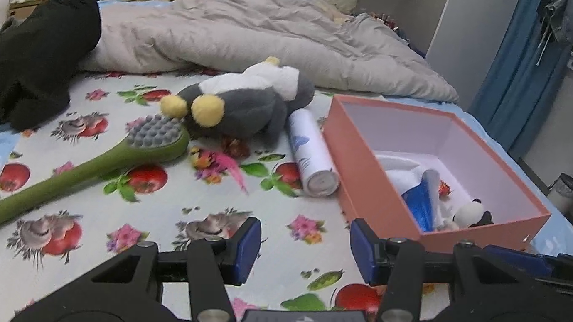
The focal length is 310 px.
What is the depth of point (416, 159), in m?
0.677
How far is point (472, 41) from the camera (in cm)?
199.0
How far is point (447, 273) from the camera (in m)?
0.090
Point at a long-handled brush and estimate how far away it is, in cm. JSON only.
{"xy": [99, 167], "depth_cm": 40.0}
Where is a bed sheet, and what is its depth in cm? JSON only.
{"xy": [99, 220], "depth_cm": 34.9}
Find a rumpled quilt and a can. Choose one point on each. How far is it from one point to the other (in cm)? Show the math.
Rumpled quilt: at (241, 30), depth ~ 79.7 cm
Can: at (313, 158), depth ~ 50.3 cm
Offset across the image ~ 39.5 cm
Depth offset = 79.7 - 50.3 = 29.4 cm
Straight-line distance = sqrt(offset across the image**2 + depth offset**2) = sqrt(39.5**2 + 29.4**2) = 49.2 cm
